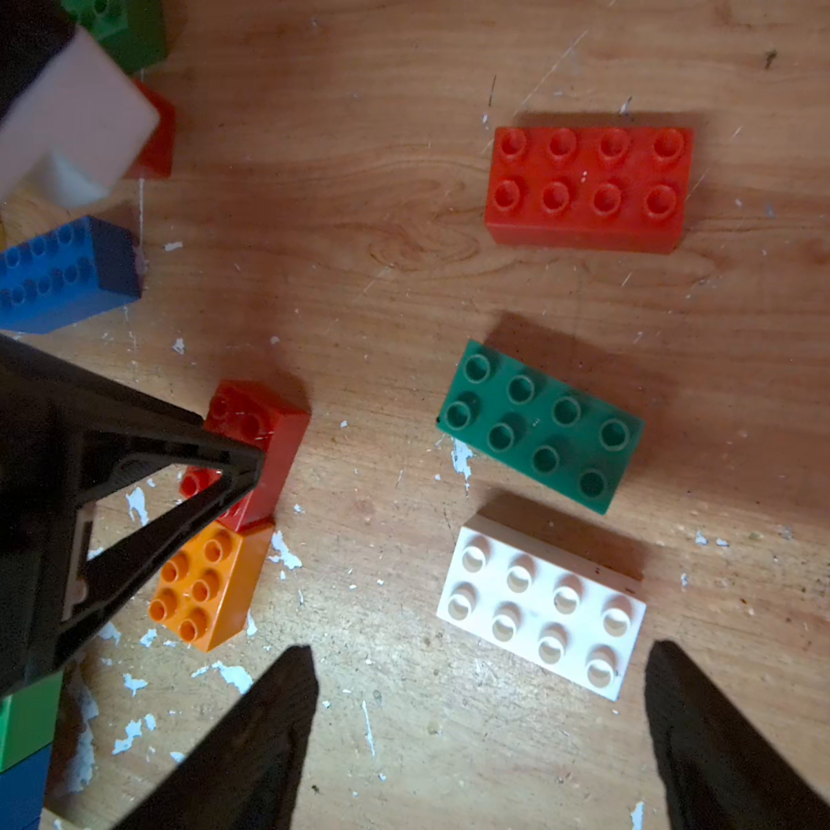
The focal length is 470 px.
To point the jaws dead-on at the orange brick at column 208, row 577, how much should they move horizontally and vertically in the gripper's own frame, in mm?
113 millimetres to the left / 55 millimetres down

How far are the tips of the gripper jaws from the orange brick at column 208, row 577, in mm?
147 millimetres

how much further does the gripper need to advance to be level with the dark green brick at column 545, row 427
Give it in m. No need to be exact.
0.07 metres

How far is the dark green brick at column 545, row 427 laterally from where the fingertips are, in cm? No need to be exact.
2 centimetres to the right

